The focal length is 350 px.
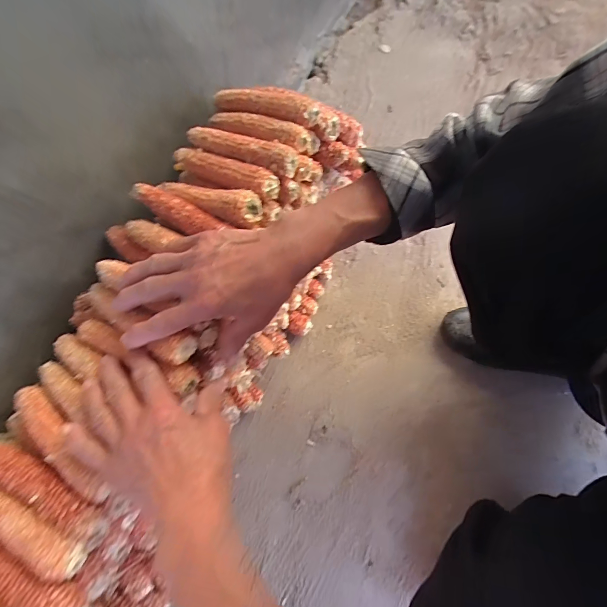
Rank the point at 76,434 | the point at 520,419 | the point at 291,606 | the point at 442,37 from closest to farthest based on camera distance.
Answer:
1. the point at 76,434
2. the point at 291,606
3. the point at 520,419
4. the point at 442,37

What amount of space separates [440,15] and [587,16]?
292 millimetres

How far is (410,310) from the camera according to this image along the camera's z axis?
1.722ft

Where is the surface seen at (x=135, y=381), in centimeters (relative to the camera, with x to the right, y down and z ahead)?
(-13.6, 6.3, 27.9)

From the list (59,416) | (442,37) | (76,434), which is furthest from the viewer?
(442,37)

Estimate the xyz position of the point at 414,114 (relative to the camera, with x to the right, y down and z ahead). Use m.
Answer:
(0.209, -0.354, 0.648)

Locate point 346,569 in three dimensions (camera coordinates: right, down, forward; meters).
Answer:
(0.053, 0.327, 0.425)

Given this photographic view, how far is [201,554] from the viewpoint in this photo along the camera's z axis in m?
0.201

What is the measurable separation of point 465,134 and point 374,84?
0.467 metres

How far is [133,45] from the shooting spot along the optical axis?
33.9 cm

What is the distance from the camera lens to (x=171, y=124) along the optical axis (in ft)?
1.355

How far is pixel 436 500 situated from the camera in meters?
0.440

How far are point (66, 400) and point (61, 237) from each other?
6.45 inches

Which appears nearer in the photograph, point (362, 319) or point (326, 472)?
point (326, 472)

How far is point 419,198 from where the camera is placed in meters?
0.272

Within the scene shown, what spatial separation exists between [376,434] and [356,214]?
1.060 feet

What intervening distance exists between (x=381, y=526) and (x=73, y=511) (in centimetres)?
34.4

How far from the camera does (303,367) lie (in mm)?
504

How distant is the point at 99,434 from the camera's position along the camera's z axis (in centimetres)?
26.7

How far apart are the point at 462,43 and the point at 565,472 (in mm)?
781

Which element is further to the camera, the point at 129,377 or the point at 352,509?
the point at 352,509

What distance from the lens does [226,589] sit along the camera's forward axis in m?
0.187

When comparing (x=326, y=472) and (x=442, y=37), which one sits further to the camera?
(x=442, y=37)
